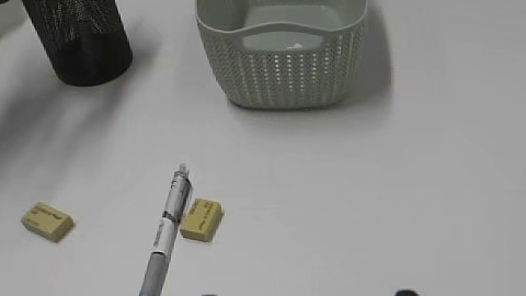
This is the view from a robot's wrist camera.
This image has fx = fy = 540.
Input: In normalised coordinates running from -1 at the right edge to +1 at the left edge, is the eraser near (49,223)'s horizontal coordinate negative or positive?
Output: positive
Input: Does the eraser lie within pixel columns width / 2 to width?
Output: no
